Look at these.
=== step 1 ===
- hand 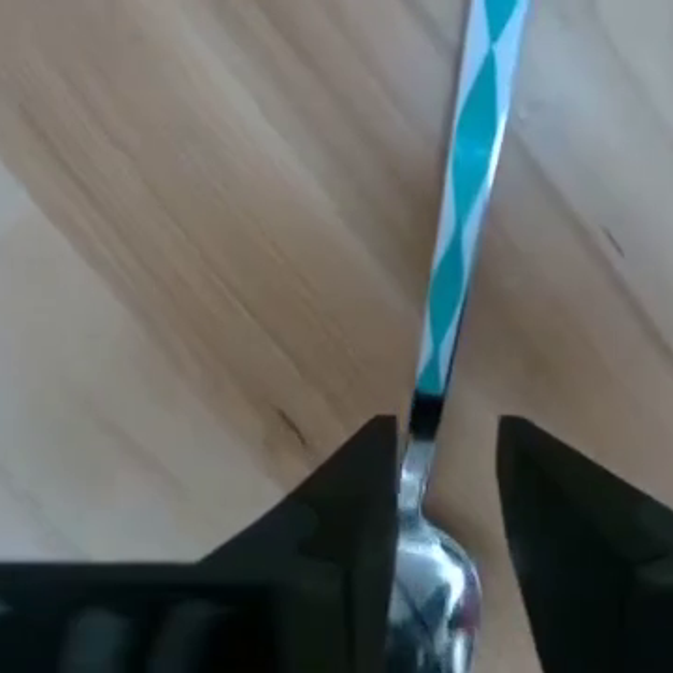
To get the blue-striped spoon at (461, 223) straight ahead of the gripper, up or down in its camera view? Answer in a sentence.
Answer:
In image space, the end effector points at the blue-striped spoon at (461, 223) after moving up.
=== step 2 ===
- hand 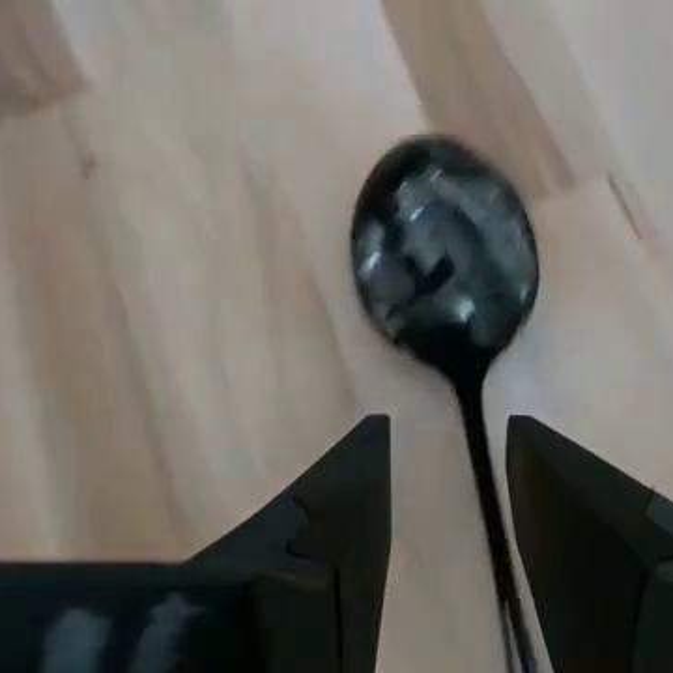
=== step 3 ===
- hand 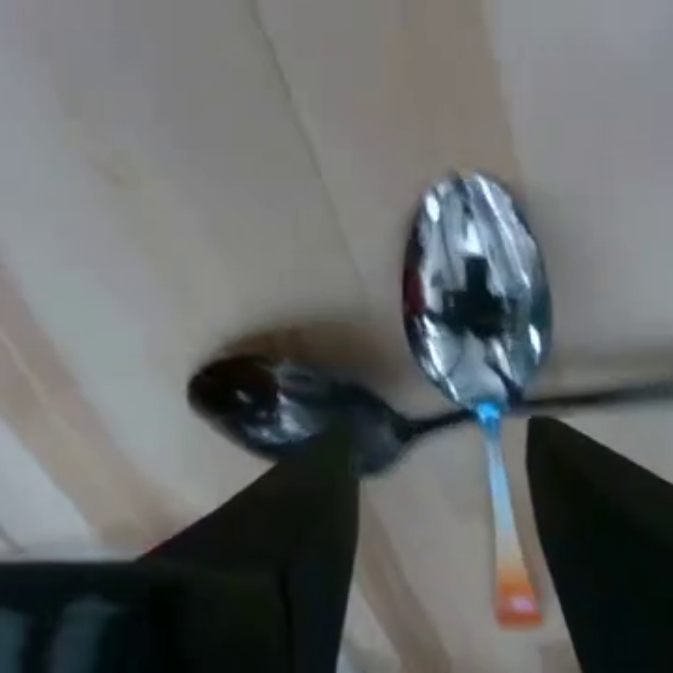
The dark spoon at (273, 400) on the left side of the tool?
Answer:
Yes.
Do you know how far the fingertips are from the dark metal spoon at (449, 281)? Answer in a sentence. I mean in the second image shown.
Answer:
Measured from the fingertips, the dark metal spoon at (449, 281) is 4.2 centimetres away.
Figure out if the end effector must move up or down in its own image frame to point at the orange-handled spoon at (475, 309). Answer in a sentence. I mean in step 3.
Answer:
Aiming the end effector at the orange-handled spoon at (475, 309) requires, in the camera image, a move up.
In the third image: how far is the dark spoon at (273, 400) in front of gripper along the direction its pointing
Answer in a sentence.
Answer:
The along-axis distance from the fingertips to the dark spoon at (273, 400) works out to 5.2 centimetres.
